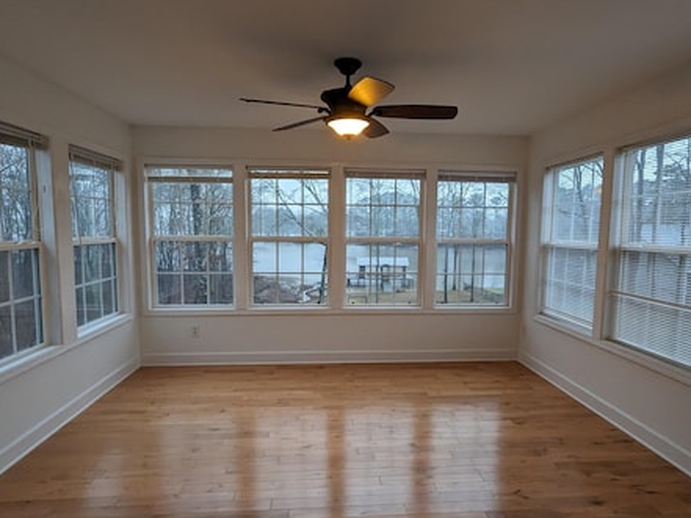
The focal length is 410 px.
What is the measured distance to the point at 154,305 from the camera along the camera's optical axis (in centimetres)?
428

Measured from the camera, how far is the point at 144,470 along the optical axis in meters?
2.45

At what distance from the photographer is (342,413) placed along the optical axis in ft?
10.4

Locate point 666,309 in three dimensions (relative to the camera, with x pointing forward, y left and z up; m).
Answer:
(2.65, -2.11, -0.33)

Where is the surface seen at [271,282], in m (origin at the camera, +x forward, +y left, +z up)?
(4.38, 0.77, -0.25)

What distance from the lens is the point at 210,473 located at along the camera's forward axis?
2412 millimetres

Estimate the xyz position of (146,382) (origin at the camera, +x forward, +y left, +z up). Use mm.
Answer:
(3829, 1820, -1137)

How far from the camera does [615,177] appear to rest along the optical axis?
3040 millimetres

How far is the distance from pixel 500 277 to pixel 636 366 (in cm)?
181

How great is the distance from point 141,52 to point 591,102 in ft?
10.4

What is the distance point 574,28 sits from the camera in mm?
2045

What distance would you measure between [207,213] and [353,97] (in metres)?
2.42

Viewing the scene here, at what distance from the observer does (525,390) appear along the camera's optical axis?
3630 millimetres

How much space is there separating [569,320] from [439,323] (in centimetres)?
126

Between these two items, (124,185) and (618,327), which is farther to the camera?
(124,185)

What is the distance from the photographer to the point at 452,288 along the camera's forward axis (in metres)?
4.47

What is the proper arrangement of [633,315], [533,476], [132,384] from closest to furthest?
1. [533,476]
2. [633,315]
3. [132,384]

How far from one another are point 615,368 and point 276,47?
3191 mm

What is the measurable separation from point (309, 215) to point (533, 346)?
269cm

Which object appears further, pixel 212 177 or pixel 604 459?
pixel 212 177

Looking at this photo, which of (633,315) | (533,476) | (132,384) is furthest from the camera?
(132,384)

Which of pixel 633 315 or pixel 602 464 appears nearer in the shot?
pixel 602 464

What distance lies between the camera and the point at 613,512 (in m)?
2.05
